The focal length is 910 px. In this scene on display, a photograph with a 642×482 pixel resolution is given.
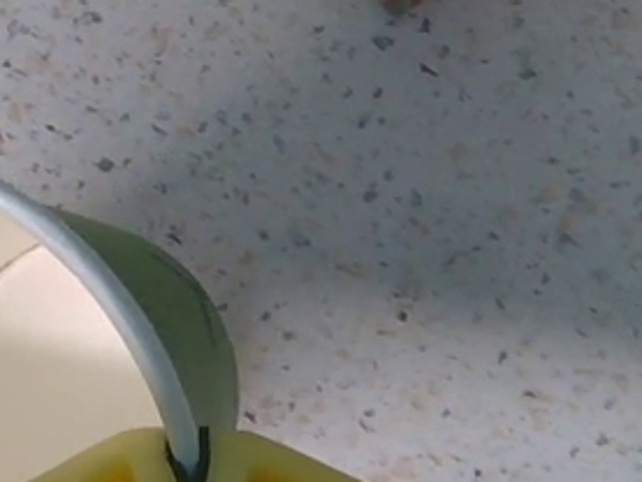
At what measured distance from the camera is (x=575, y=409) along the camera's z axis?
20.1 cm

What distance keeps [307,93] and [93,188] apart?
5.6 centimetres

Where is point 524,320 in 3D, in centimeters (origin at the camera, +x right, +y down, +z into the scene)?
(4.2, 1.6, 20.2)

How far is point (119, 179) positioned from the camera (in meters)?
0.213

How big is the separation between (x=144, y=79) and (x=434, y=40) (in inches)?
2.67

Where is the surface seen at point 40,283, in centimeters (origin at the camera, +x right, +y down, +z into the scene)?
(-5.3, 0.8, 16.7)

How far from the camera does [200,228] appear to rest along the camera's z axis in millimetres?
210

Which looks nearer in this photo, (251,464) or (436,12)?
(251,464)

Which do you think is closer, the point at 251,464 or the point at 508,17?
the point at 251,464

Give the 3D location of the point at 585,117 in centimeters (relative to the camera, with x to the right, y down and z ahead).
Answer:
(5.6, -2.7, 20.2)

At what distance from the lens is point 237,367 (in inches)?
8.13

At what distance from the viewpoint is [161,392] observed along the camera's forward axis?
8.4 centimetres

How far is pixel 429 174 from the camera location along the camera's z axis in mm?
205

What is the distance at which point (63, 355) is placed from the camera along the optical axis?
168 mm

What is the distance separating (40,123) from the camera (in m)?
0.215

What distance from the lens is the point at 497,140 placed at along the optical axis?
0.204 m

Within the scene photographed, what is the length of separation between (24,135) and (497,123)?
0.111 m

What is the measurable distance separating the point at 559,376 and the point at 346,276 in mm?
48

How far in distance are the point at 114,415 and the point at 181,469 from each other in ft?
0.288

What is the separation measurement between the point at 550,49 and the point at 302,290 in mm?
76
